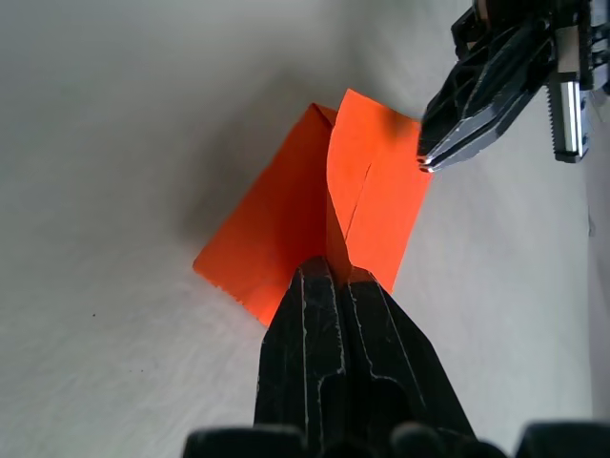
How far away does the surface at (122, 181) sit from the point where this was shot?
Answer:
0.102 metres
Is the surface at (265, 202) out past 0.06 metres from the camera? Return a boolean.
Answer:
true
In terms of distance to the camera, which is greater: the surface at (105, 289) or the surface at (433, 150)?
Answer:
the surface at (433, 150)
